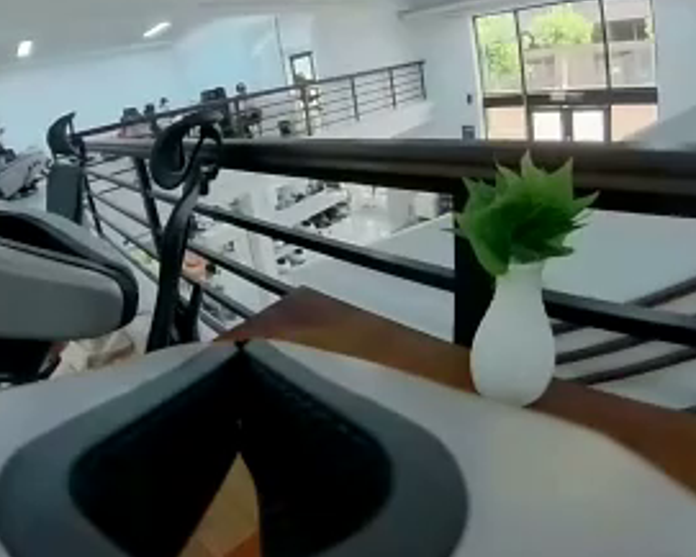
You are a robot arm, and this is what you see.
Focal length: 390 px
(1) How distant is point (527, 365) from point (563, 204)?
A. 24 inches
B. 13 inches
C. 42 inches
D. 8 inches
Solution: D
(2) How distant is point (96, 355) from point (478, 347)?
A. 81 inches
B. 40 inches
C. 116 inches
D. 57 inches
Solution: B
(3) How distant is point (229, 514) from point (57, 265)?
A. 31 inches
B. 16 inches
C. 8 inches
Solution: B
